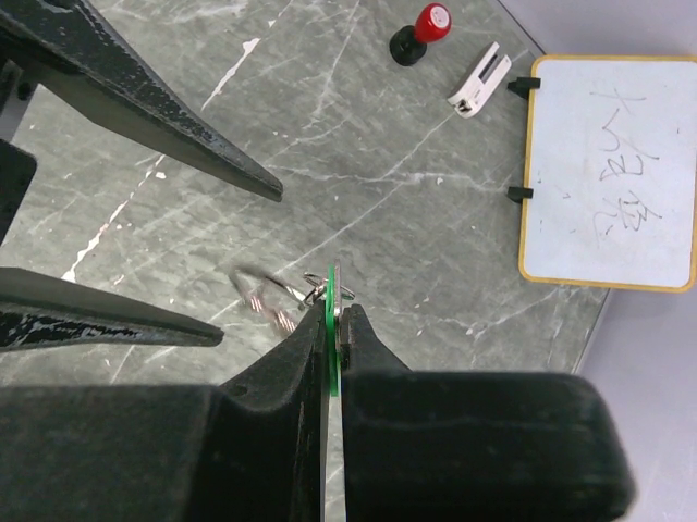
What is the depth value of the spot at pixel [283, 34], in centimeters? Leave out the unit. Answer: 45.2
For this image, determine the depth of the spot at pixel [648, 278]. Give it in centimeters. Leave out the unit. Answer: 53.1
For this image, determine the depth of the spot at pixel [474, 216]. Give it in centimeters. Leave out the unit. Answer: 55.2
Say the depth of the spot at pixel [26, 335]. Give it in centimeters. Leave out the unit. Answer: 10.4
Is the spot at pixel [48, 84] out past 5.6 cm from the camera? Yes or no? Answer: yes
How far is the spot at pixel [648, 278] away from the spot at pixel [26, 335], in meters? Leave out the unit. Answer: 0.617
